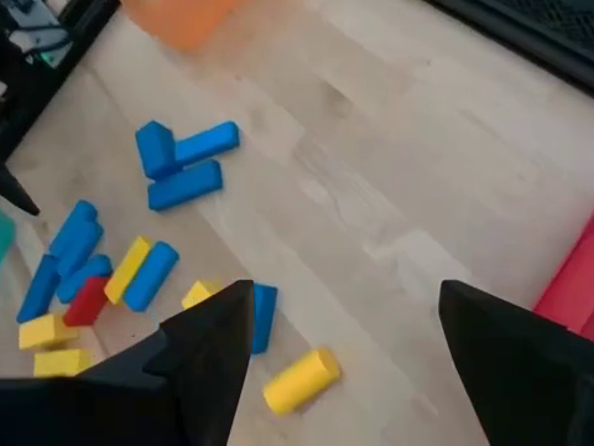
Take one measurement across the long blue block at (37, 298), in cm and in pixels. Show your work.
True span: about 7.9 cm
Endpoints: (29, 320), (54, 258)
Apparent span = sqrt((54 - 29)^2 + (320 - 258)^2) = 67 px
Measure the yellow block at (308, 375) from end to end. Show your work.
True span: about 6.6 cm
Endpoints: (268, 403), (335, 358)
Apparent span = sqrt((335 - 268)^2 + (403 - 358)^2) = 81 px
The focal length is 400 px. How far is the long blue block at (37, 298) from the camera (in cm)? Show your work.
Depth = focal length * true span / apparent span = 400 * 7.9 / 67 = 47.2 cm
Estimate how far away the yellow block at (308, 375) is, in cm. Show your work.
Depth = focal length * true span / apparent span = 400 * 6.6 / 81 = 32.6 cm
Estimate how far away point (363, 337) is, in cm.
33.7
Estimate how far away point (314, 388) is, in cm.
32.3
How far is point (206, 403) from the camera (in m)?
0.069
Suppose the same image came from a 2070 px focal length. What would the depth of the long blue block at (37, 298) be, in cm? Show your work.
Depth = focal length * true span / apparent span = 2070 * 7.9 / 67 = 244.1 cm
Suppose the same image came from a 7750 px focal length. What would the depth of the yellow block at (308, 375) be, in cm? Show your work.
Depth = focal length * true span / apparent span = 7750 * 6.6 / 81 = 631.5 cm
